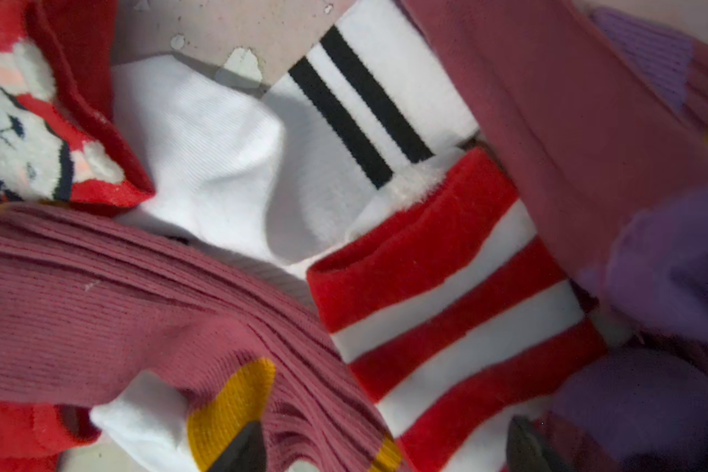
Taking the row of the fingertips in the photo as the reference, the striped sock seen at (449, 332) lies above it.
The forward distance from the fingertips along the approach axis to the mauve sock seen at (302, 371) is 5 cm.
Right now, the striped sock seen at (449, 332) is 4 cm from the gripper tips.
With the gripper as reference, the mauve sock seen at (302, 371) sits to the left.
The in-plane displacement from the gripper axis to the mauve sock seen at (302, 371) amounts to 3 cm left and 3 cm down.
